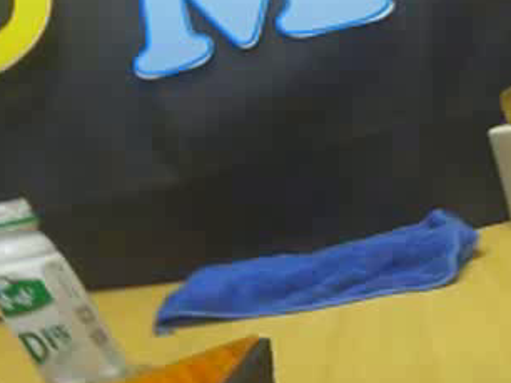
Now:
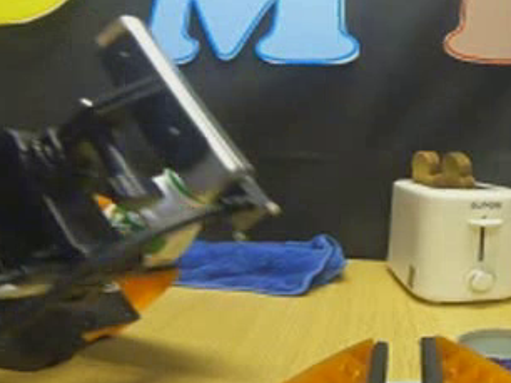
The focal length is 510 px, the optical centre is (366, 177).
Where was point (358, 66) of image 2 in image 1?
[397, 18]
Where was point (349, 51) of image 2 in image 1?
[382, 3]
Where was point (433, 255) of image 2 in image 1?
out of view
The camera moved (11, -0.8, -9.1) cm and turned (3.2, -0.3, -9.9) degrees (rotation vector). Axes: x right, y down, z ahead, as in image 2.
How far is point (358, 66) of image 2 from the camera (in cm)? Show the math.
Same point in image 1: (397, 18)
Lens distortion: too large to triangulate
Estimated depth ≈ 73.9 cm
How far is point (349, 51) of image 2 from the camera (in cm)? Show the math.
Same point in image 1: (382, 3)
Lens distortion: too large to triangulate
Estimated depth ≈ 73.5 cm
